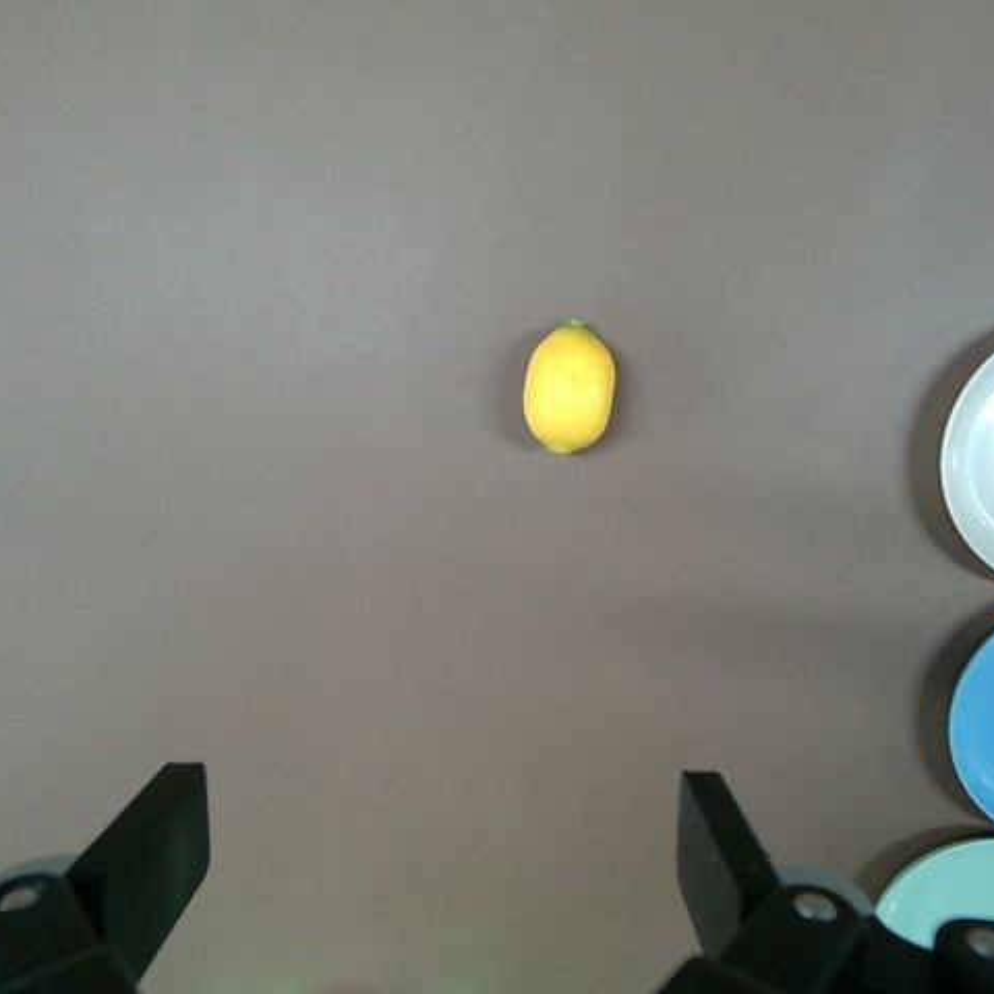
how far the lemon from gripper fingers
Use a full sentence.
From the fingertips, the distance to the lemon comes to 410 mm.
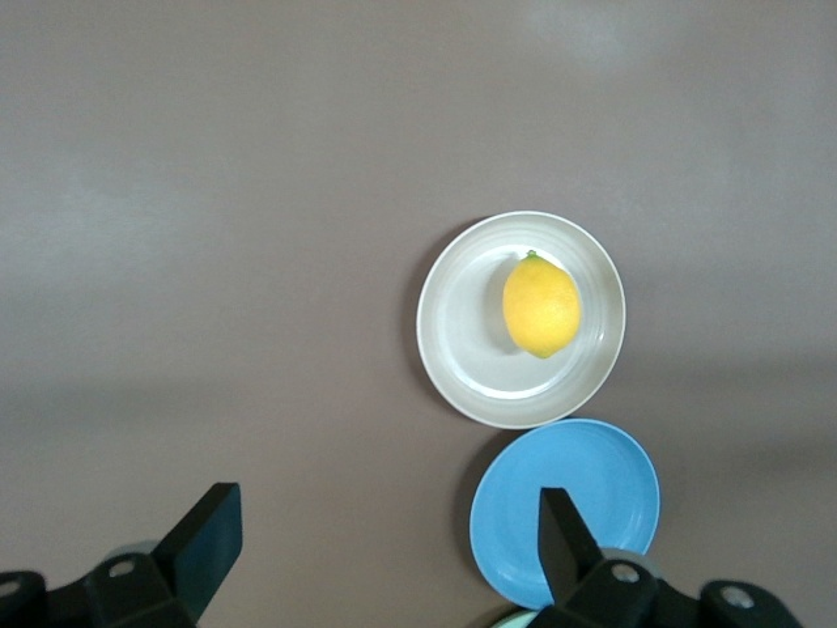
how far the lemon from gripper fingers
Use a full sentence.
From the fingertips, the distance to the lemon comes to 288 mm.
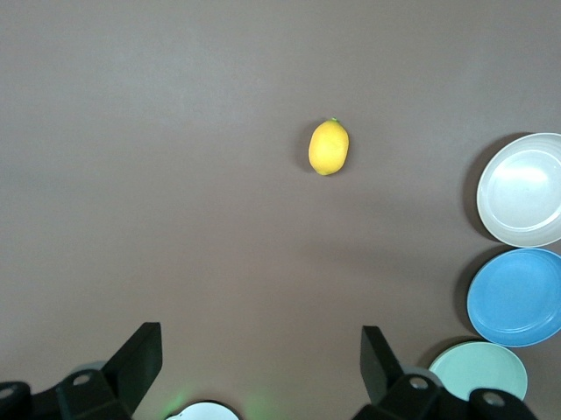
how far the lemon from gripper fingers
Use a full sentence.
From the fingertips, the distance to the lemon comes to 413 mm.
